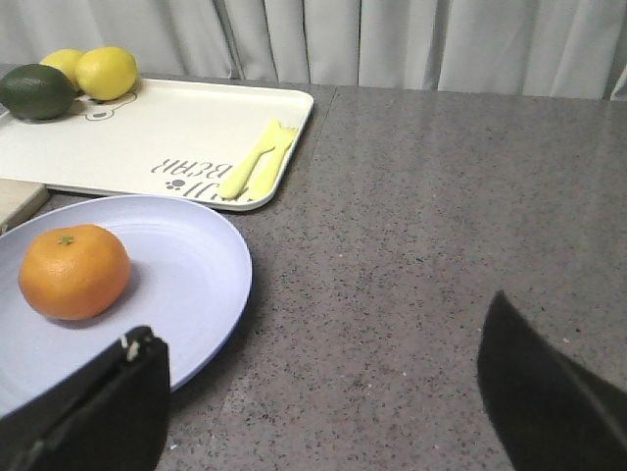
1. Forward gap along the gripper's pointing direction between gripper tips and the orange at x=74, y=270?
Something like 20.1 cm.
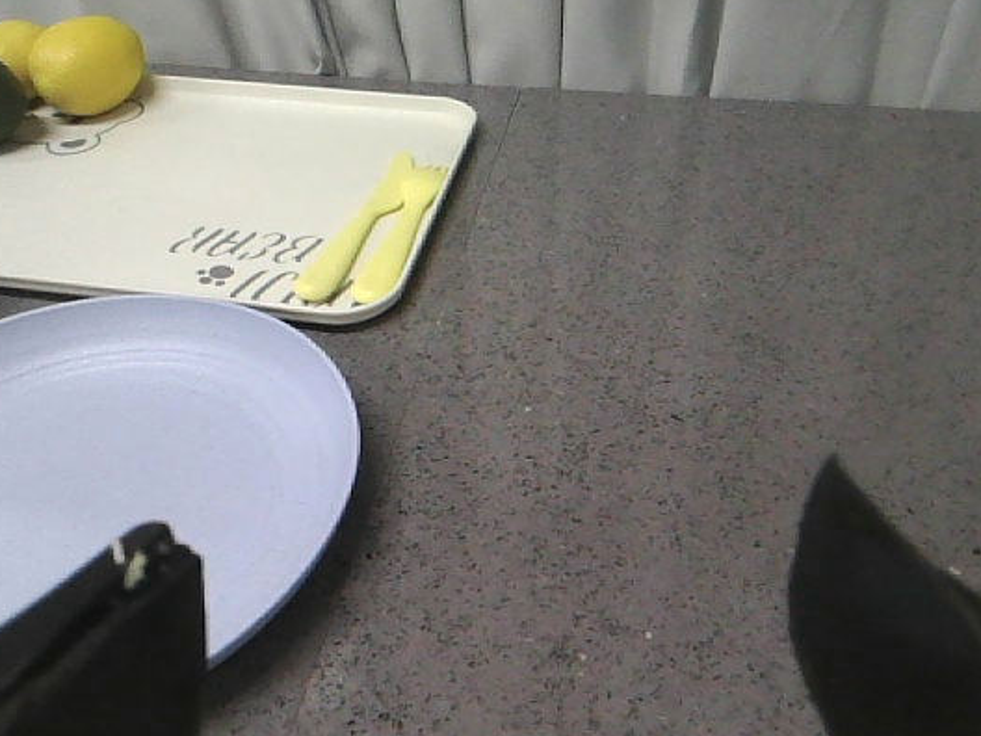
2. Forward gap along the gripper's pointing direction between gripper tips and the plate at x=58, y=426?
Something like 27.1 cm.
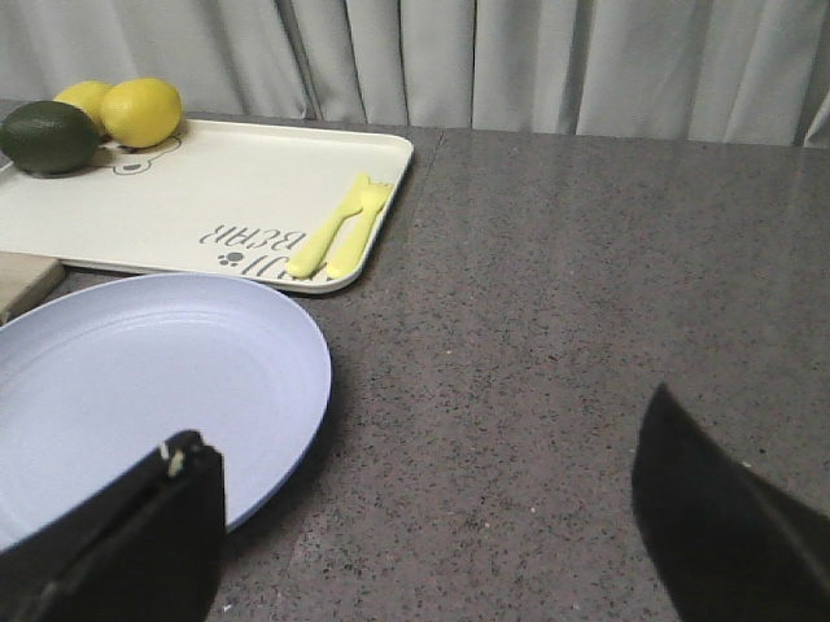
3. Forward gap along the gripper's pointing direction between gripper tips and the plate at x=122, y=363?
Something like 27.1 cm.
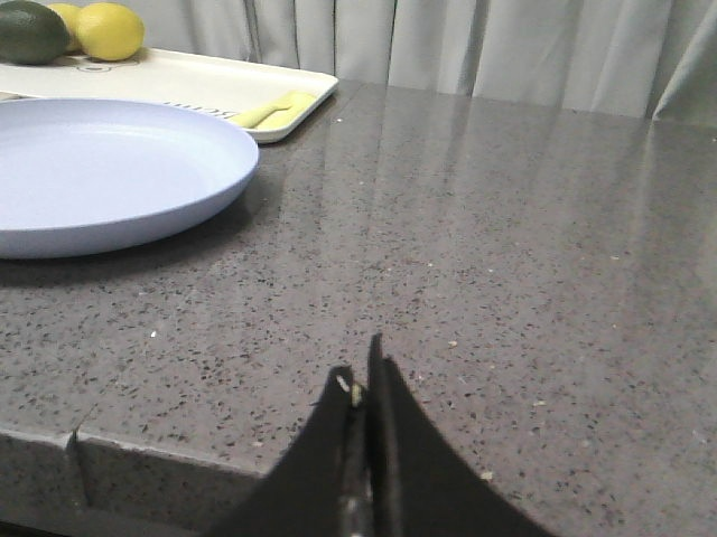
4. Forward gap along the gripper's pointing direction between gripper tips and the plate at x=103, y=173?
Something like 26.9 cm.
